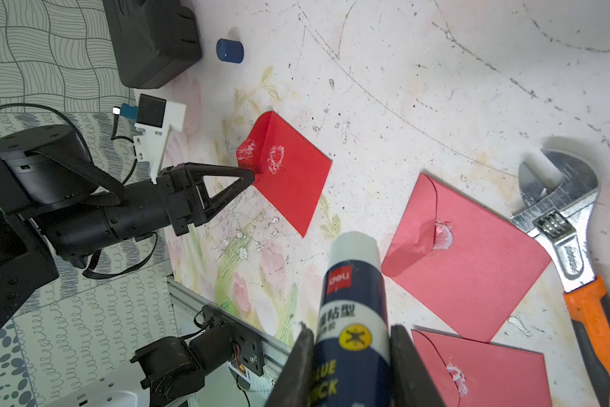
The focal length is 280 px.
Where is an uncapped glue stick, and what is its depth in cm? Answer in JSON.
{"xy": [352, 285], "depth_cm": 9.7}
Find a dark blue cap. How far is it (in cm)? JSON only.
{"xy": [229, 50], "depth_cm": 35.7}
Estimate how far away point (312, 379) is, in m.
0.074
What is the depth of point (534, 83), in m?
0.188
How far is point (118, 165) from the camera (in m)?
0.655
